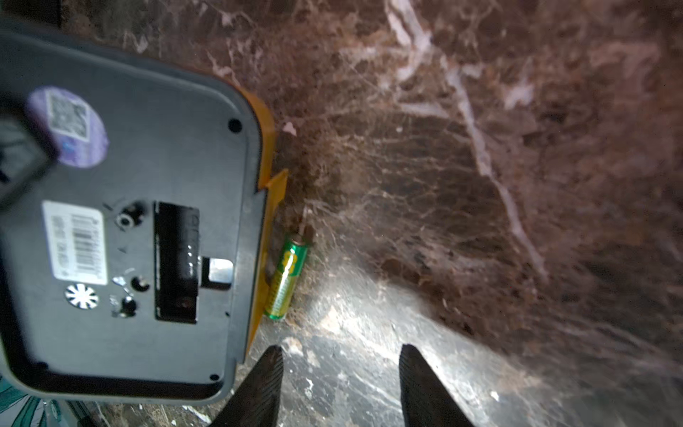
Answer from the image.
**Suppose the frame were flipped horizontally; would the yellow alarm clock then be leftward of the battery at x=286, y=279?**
no

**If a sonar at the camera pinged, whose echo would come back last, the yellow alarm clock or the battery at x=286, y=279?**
the battery

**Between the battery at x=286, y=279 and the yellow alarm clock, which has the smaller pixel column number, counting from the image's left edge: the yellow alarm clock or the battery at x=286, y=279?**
the yellow alarm clock

